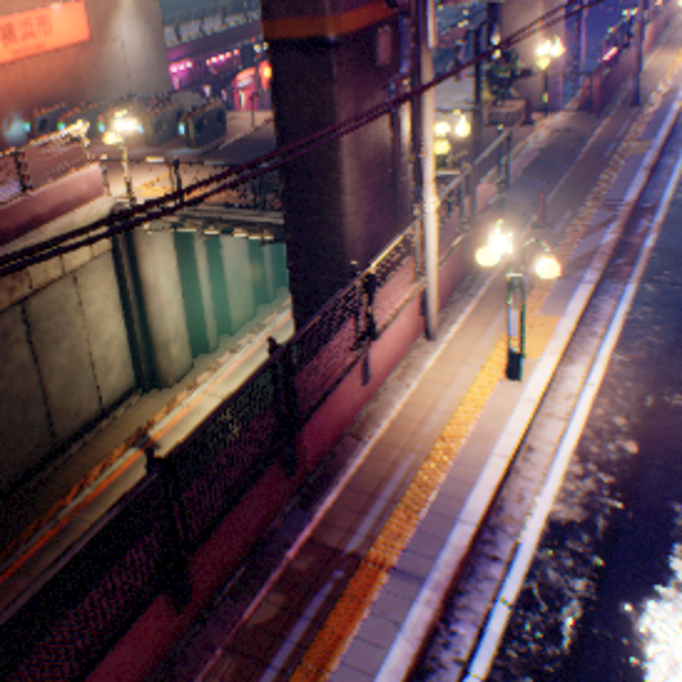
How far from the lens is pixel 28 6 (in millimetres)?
27184

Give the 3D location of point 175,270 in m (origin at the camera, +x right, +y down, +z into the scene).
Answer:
(-5.08, -2.18, 23.49)

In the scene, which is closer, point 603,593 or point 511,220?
point 603,593

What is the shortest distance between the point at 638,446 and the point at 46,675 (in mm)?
8064

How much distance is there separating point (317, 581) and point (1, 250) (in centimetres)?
1301

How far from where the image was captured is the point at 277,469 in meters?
9.70

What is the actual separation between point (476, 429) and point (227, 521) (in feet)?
13.3

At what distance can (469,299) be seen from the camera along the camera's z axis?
48.8 feet

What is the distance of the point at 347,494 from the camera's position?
10.3 metres

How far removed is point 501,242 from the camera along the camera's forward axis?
460 inches

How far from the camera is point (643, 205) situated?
1900 cm

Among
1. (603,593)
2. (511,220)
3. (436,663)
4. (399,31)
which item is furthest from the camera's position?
(511,220)

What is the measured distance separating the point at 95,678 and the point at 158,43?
32571 millimetres

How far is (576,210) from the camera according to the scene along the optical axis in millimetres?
18465

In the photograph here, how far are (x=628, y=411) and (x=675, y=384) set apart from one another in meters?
1.05

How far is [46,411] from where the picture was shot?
67.3 ft

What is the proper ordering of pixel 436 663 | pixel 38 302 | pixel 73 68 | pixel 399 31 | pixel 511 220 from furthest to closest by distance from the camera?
pixel 73 68
pixel 38 302
pixel 511 220
pixel 399 31
pixel 436 663

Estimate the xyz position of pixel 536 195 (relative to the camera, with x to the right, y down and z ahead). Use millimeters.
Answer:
(4291, -3432, 19308)

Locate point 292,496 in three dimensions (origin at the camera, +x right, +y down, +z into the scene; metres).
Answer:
(-0.68, 1.90, 10.17)

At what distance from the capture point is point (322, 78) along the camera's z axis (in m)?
13.3

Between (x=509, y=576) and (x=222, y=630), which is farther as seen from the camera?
(x=509, y=576)

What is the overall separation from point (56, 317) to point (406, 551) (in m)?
13.9

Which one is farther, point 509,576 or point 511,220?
point 511,220
